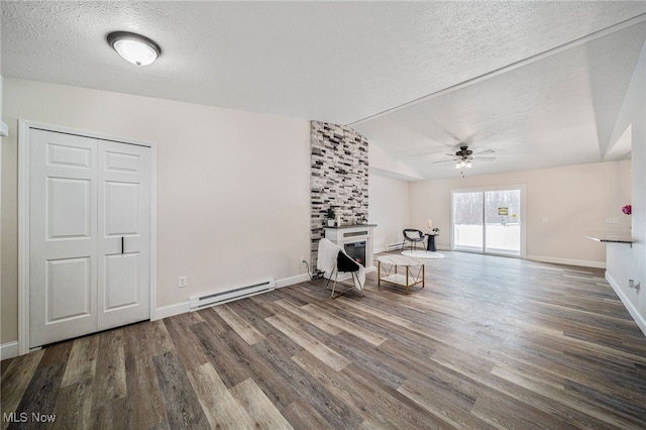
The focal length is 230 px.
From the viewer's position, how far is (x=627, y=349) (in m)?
2.15

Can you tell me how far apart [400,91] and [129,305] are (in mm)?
4334

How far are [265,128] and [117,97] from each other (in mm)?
1832

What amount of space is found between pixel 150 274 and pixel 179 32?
258cm

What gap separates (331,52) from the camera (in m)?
2.24

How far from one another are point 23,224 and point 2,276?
489 mm

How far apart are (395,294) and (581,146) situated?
199 inches

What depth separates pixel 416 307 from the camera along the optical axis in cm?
316

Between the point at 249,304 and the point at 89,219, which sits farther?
the point at 249,304

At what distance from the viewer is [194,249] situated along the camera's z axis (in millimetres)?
3115

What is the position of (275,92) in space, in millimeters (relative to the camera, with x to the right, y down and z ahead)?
(-627, -1604, 2998)

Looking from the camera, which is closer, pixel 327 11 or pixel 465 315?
pixel 327 11

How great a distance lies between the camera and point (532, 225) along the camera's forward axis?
6.20m

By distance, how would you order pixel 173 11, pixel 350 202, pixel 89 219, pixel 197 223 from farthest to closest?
pixel 350 202, pixel 197 223, pixel 89 219, pixel 173 11

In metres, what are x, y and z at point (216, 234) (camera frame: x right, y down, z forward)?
(-1.53, 0.28, 3.30)

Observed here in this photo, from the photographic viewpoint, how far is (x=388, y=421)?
4.76ft

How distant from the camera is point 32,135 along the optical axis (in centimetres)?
223

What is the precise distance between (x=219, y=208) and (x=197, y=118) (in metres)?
1.25

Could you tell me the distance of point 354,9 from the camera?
175 cm

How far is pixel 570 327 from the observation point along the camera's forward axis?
102 inches

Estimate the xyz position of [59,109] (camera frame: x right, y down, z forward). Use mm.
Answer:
(-2708, -1082, 2352)

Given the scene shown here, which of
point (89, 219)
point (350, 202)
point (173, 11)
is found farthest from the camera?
point (350, 202)

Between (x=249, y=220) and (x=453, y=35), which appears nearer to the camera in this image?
(x=453, y=35)
